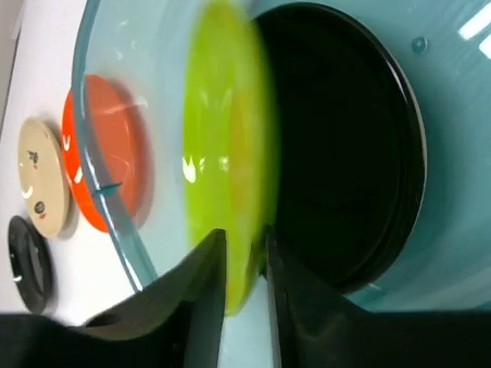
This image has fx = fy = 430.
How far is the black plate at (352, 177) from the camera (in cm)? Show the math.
Actual size ≈ 12.1 cm
Opposite edges: (333, 8), (359, 287)
Apparent size = √((359 - 333)² + (287 - 8)²) = 280 px
Depth = focal length × actual size / apparent size = 430 × 12.1 / 280 = 18.6 cm
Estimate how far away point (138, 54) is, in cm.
35.7
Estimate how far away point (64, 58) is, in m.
0.47
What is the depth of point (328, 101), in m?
0.19
